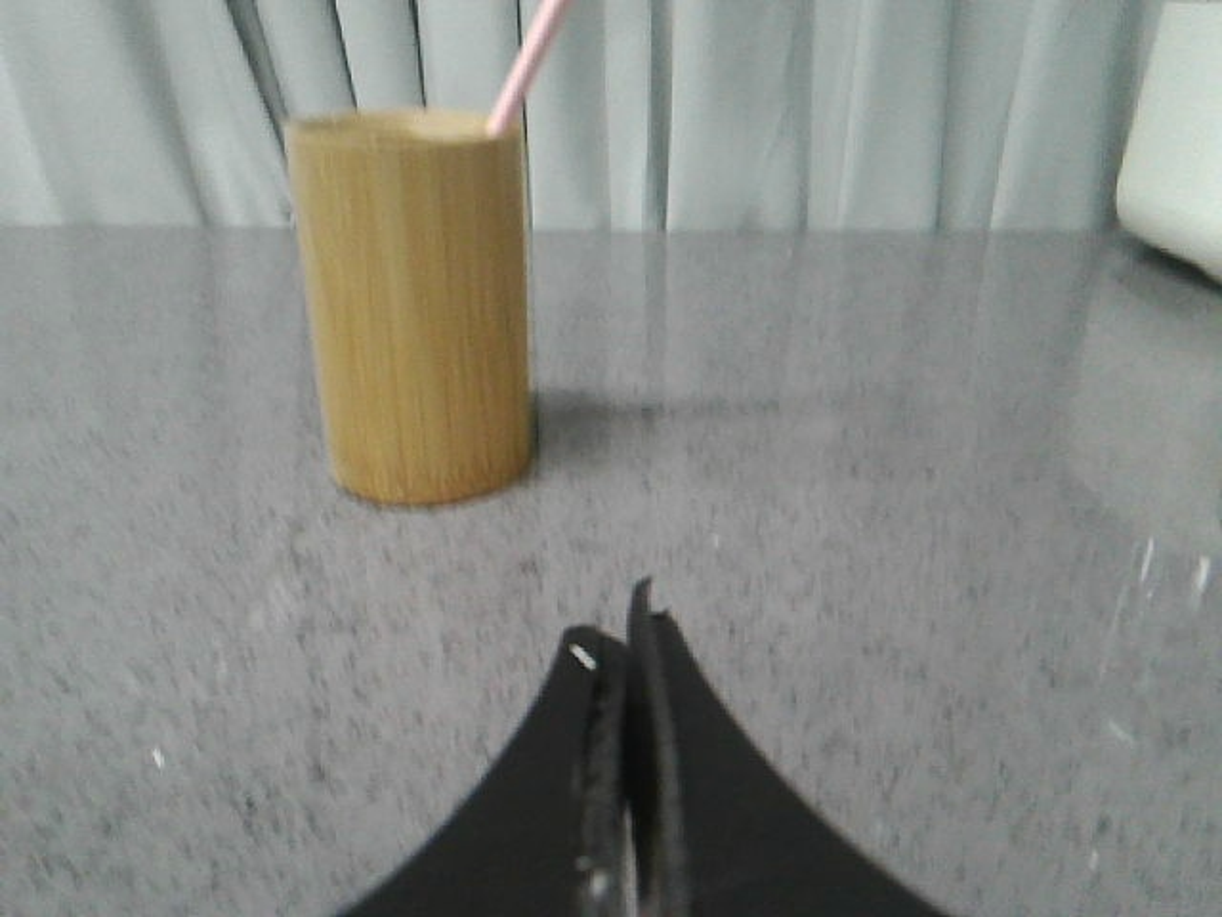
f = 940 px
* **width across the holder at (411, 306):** 76 mm
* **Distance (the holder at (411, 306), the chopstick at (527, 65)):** 93 mm
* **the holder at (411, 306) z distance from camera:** 319 mm
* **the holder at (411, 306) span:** 150 mm
